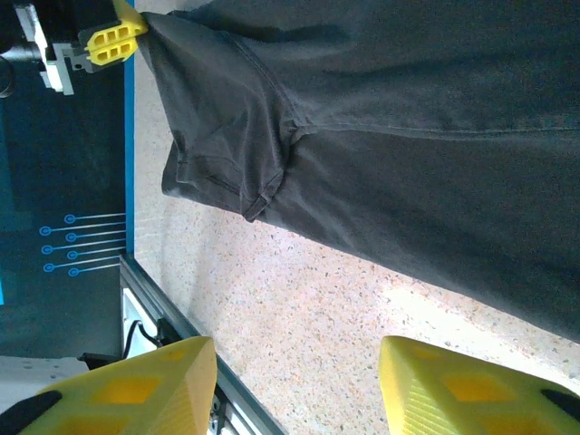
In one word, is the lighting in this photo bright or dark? Bright
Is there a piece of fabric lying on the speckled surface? Yes, there is.
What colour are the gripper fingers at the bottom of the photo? The gripper fingers are yellow.
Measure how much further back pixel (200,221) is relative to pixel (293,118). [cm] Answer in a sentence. The distance from the camera to pixel (200,221) exceeds that to pixel (293,118) by 15.5 cm.
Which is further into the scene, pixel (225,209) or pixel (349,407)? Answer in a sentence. Of pixel (225,209) and pixel (349,407), the more remote from the camera is pixel (225,209).
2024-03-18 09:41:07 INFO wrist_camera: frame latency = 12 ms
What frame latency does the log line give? 12 ms
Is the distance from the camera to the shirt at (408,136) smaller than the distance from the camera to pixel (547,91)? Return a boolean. false
